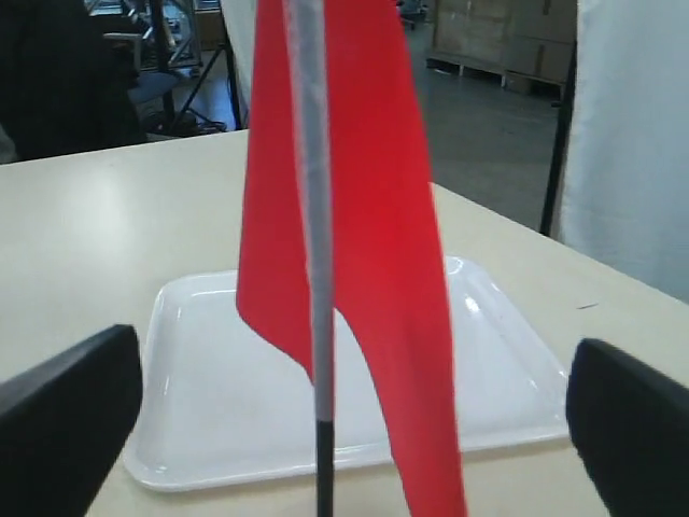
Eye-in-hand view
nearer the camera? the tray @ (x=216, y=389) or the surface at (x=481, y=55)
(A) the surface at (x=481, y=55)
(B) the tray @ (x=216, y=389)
B
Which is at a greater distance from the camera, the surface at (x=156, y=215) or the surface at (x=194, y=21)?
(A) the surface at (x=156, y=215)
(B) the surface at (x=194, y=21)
B
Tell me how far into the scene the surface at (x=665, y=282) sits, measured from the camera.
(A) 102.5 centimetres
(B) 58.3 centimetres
A
